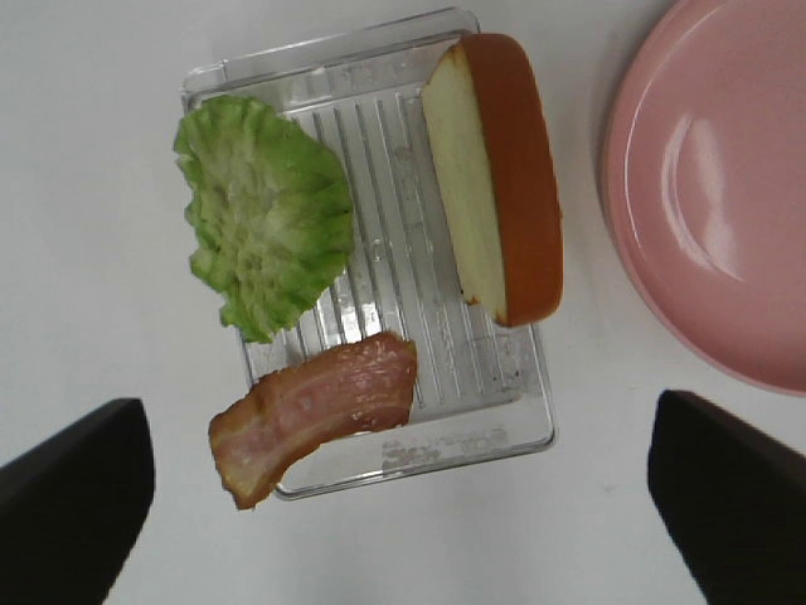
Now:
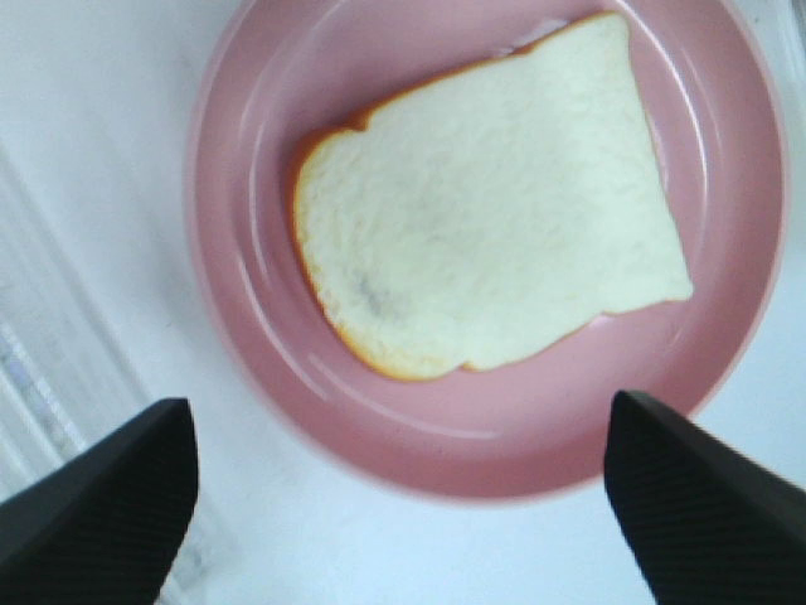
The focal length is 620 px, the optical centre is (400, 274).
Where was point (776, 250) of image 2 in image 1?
out of view
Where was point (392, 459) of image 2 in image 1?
[695, 336]
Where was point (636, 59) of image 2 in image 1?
out of view
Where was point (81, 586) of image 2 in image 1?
on the gripper
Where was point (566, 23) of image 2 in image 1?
out of view
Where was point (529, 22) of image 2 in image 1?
out of view
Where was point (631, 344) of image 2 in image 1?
out of view
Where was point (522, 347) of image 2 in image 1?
out of view
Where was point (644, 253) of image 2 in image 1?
out of view
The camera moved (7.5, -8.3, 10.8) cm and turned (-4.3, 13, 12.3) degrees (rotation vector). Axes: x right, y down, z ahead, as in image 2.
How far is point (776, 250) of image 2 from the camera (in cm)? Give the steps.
Match in image 1: out of view, so can't triangulate
Estimated depth ~ 22.9 cm
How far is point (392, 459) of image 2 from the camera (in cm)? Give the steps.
Match in image 1: (695, 336)
Lens distortion: small
With the camera's turn undone = (695, 336) rotated by (4.3, -13, -12.3) degrees = (538, 242)
Disparity in y = 242 - 459 = -217 px
Pixels from centre = 242 - 274 = -32 px
Depth = (focal length * move down - pixels from centre * move ahead) / disparity = (620 * (-8.3) - (-32) * 10.8) / (-217) = (-5146 - (-345.6)) / (-217) = -4800.4 / (-217) = 22.1 cm
